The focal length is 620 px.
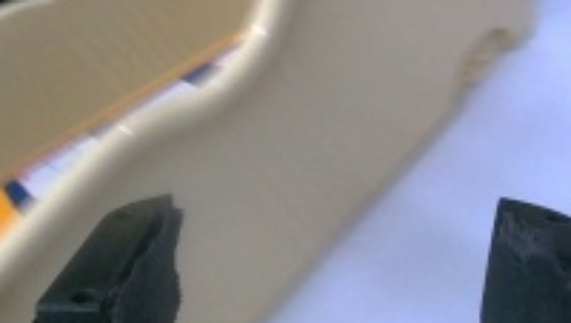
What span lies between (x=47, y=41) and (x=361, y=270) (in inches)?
8.34

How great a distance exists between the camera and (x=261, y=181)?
275 millimetres

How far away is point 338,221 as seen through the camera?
32.9cm

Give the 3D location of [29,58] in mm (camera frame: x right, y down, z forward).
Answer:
(-141, -56, 344)

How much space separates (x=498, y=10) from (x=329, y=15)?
0.120m

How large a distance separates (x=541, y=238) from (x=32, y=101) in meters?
0.323

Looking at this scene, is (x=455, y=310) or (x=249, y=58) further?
(x=455, y=310)

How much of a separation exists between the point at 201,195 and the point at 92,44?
0.152m

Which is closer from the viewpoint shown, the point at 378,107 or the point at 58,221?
the point at 58,221

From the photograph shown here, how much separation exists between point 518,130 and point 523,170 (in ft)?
0.083

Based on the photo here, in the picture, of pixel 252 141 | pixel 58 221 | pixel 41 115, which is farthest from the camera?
pixel 41 115

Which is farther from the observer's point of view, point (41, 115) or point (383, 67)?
point (41, 115)

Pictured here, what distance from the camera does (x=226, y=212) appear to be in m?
0.271

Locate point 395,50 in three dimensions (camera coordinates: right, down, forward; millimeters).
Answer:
(50, -51, 293)

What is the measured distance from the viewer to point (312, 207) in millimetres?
308

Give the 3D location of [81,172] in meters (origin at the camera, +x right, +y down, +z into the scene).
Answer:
(-0.070, 0.004, 0.212)

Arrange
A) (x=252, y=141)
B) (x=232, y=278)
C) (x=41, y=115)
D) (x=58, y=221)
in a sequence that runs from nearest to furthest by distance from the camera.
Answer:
(x=58, y=221) < (x=252, y=141) < (x=232, y=278) < (x=41, y=115)

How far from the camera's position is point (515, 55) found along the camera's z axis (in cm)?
35.5

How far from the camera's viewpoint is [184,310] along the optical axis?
284 millimetres

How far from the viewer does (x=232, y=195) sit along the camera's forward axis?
0.877ft

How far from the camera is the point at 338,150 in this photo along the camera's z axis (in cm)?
30.0

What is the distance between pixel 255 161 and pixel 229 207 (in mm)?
23

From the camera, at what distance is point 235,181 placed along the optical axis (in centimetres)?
26.5
